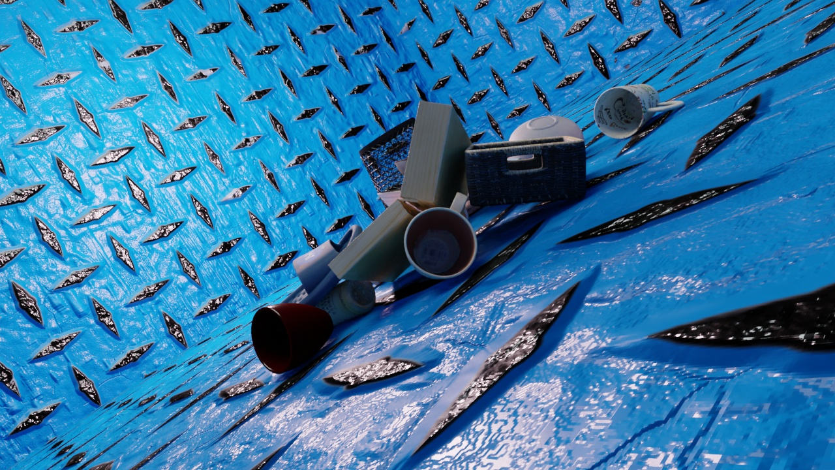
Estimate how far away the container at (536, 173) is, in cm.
79.9
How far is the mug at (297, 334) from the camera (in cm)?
79.4
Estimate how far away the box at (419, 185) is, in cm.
84.8
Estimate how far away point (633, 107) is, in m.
0.913
